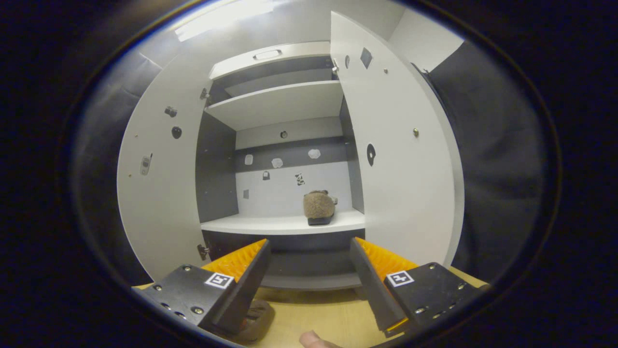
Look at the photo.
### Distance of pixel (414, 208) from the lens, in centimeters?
14 cm

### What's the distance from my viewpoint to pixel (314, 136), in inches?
26 in

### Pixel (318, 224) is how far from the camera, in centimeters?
37 cm

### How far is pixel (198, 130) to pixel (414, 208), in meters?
0.60 m

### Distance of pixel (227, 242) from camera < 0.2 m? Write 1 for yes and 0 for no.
0

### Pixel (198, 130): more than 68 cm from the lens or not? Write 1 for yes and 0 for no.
0

